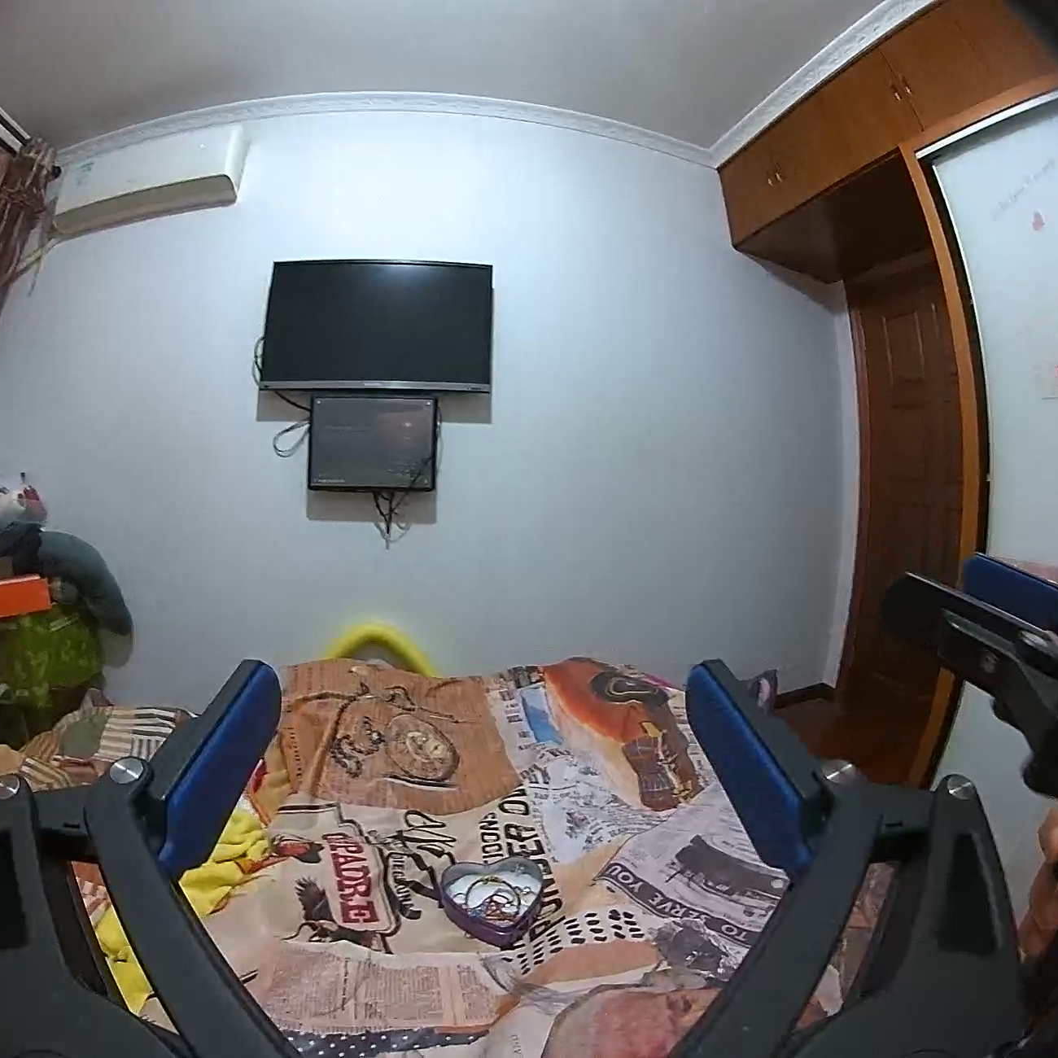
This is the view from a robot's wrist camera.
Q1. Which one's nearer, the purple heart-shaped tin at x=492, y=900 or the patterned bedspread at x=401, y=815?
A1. Looks like the purple heart-shaped tin.

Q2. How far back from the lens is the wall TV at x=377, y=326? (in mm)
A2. Approximately 1451 mm.

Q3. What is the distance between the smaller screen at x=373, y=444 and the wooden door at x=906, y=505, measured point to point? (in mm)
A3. Best guess: 2102 mm.

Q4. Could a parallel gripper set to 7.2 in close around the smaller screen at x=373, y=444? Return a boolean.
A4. false

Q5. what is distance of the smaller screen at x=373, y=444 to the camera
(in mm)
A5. Roughly 1478 mm.

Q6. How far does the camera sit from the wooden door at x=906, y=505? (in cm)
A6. Approximately 153.2 cm.

